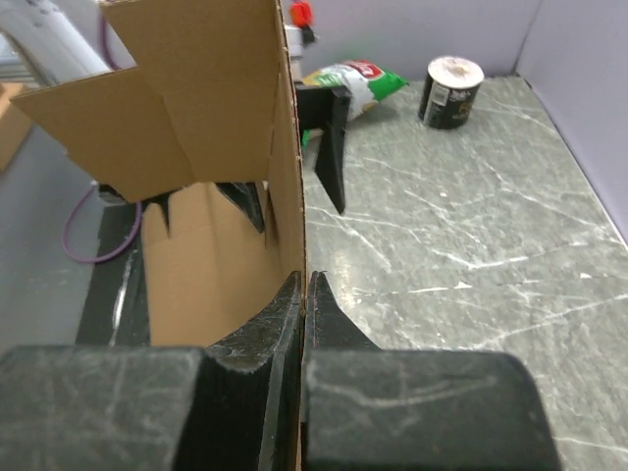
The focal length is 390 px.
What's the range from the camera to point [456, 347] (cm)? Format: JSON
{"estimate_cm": 53.8}
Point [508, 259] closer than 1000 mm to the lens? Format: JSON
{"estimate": true}
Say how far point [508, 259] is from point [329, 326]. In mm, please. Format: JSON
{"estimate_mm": 603}
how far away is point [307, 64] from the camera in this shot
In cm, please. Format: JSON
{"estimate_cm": 84.5}
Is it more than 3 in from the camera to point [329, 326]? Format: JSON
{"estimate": true}
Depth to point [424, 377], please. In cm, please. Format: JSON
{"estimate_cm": 3.2}
